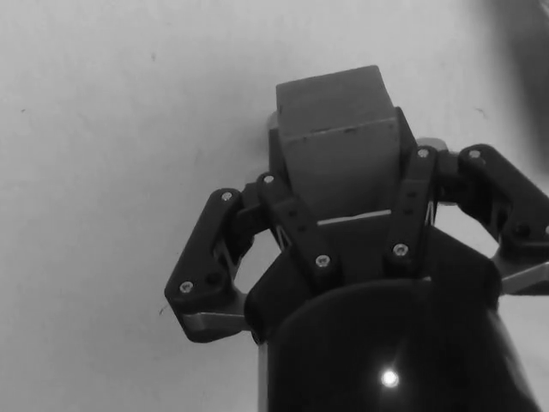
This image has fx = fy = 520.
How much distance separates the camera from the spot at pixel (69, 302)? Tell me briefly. Maybe 51.4 centimetres.
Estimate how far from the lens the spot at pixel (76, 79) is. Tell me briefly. 39.9 centimetres, roughly.
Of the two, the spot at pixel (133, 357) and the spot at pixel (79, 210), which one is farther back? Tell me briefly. The spot at pixel (133, 357).
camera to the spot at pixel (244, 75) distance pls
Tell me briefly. Around 39.9 centimetres.
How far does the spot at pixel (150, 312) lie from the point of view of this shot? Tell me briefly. 52.3 centimetres from the camera.
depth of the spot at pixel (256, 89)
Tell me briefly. 40.5 centimetres.
